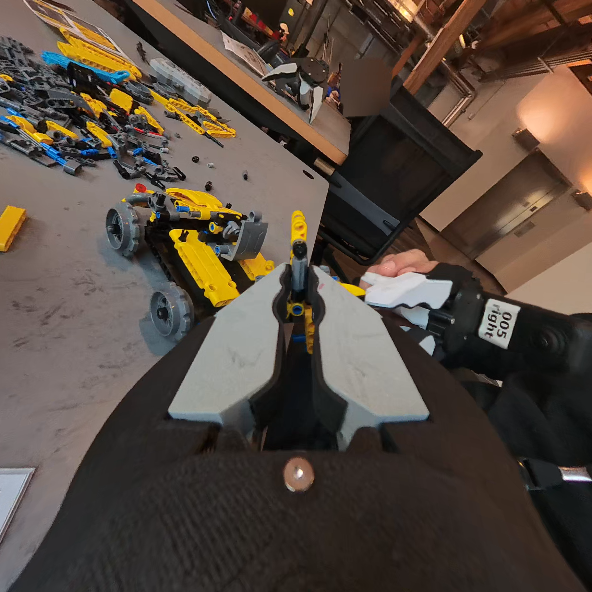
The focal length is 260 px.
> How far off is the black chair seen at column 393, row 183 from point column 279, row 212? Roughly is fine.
Looks like 93 cm.
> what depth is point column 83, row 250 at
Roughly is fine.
It's roughly 19 cm from the lens.
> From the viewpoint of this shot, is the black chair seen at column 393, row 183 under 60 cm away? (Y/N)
N.
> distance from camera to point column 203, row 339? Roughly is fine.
The camera is 9 cm from point column 203, row 339.
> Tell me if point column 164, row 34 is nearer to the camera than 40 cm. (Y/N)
N.
